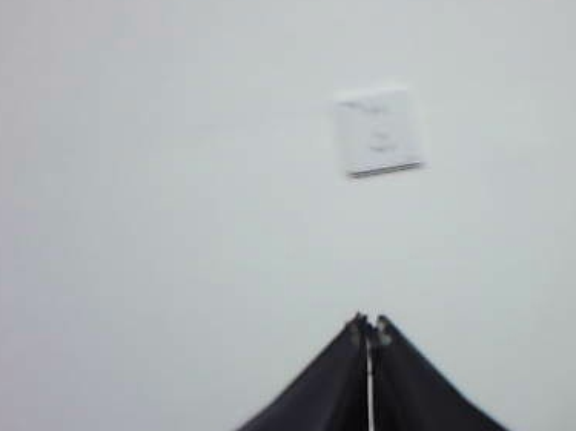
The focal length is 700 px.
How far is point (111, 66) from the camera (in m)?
0.798
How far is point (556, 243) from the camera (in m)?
0.816
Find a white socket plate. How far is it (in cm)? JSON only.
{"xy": [377, 131], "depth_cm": 80.6}
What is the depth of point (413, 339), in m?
0.804
